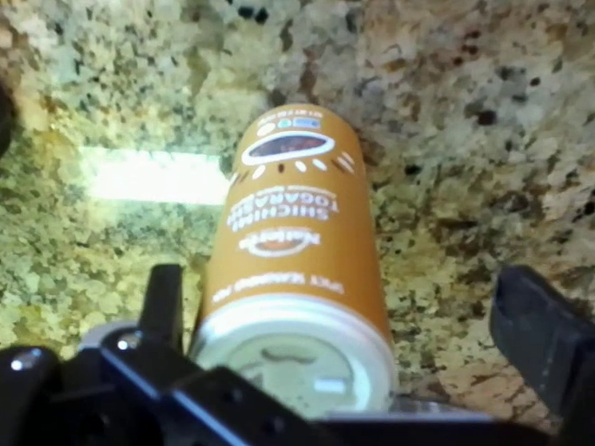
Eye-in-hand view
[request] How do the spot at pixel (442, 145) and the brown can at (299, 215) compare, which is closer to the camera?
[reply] the brown can at (299, 215)
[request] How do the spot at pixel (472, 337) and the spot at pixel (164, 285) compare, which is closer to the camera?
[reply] the spot at pixel (164, 285)
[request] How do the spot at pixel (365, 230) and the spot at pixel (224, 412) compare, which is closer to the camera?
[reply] the spot at pixel (224, 412)
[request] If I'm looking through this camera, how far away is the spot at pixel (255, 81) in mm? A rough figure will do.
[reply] around 212 mm
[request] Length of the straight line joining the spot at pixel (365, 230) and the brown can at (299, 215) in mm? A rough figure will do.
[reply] around 21 mm
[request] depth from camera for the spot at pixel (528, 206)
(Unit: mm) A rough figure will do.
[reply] around 239 mm
